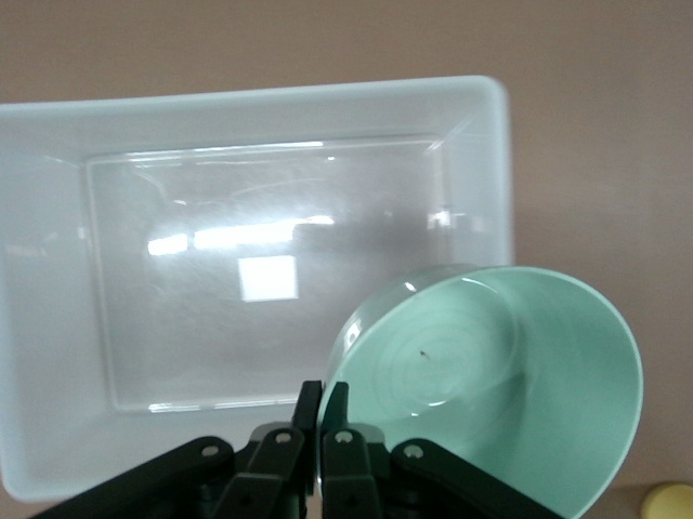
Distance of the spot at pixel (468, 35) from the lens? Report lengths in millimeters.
342 mm.
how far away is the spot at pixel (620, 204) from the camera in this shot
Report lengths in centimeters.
35.4 cm.
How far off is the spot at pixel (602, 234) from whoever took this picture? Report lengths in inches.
14.0 in.
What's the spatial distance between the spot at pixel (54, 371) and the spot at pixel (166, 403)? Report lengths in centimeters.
8.8 cm.
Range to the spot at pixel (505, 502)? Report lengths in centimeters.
9.1 cm.
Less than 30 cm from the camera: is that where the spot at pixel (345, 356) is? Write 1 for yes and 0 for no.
1
